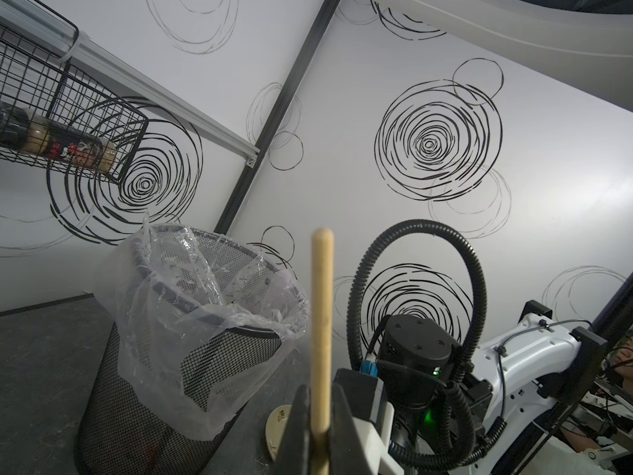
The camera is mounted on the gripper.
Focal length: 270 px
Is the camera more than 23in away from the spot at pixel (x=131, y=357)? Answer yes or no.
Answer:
No.
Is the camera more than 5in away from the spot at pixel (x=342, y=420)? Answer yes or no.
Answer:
No.
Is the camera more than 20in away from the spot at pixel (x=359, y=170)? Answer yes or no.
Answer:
Yes.
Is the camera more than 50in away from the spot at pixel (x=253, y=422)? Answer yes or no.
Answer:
No.
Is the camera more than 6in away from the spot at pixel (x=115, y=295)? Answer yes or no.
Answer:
Yes.
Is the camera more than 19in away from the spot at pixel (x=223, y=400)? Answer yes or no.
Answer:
No.
